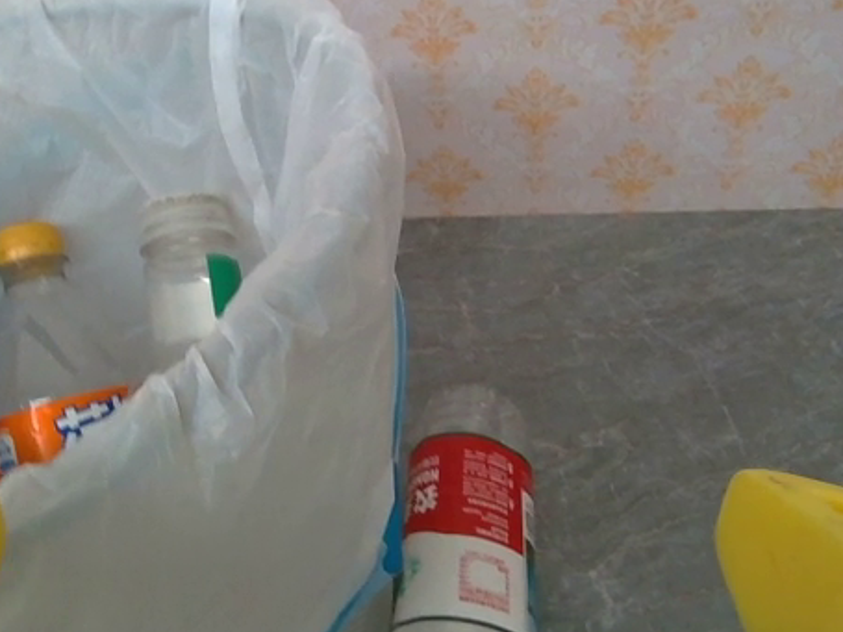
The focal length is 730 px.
If the gripper moved sideways into the red-labelled bottle seen at [462, 545], which side of the gripper, right or left, would trail behind the contact, as the camera sees it?
(A) right
(B) left
=> (B) left
Would you agree or disagree with calling it a mistake to say the red-labelled bottle seen at [462, 545] is right of the gripper from the camera's view?
(A) agree
(B) disagree
=> (B) disagree
